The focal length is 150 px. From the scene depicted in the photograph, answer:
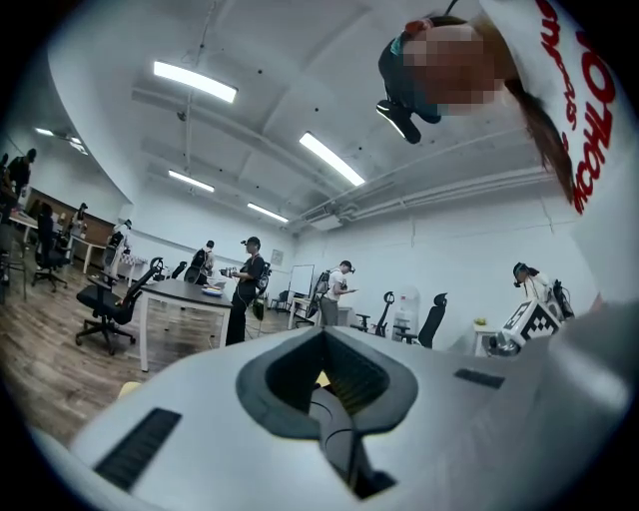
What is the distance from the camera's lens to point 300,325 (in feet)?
12.092

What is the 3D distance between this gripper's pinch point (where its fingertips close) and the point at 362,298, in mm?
3220

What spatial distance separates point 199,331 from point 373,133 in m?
4.298

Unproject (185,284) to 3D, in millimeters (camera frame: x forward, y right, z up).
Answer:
(1463, -1651, -369)

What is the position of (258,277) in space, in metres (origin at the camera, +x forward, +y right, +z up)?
(1.846, -0.800, -0.298)

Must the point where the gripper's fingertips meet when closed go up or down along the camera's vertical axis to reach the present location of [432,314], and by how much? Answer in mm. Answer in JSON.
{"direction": "down", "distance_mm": 709}

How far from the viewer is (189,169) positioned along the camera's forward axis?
2616 millimetres

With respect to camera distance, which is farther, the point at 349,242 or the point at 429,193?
the point at 349,242

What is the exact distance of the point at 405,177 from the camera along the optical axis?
8.756 ft

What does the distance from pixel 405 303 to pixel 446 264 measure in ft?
3.142

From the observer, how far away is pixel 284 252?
534.3cm

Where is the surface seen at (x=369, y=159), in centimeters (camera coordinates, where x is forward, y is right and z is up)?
(261.3, 97.8, 189.5)

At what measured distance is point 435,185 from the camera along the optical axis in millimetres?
2382

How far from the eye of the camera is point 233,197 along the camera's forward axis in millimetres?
4001

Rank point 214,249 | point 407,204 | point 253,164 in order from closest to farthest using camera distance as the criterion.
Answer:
point 407,204 → point 253,164 → point 214,249

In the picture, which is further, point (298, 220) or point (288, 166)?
point (298, 220)

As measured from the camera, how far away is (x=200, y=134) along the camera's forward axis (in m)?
2.050

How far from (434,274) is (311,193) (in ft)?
10.965

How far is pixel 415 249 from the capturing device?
8.370 ft

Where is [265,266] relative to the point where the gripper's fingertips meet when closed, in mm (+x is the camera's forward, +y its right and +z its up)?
(1838, -749, -110)

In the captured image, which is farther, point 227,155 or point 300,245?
point 300,245

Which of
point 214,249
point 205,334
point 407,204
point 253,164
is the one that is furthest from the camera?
point 214,249

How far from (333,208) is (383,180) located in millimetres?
1330

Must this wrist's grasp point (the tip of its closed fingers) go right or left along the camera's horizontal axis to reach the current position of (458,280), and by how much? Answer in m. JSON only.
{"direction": "right", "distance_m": 2.190}

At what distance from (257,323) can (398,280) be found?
310.6 centimetres

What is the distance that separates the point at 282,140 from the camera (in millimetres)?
2400

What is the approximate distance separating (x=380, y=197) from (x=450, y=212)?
5.062 ft
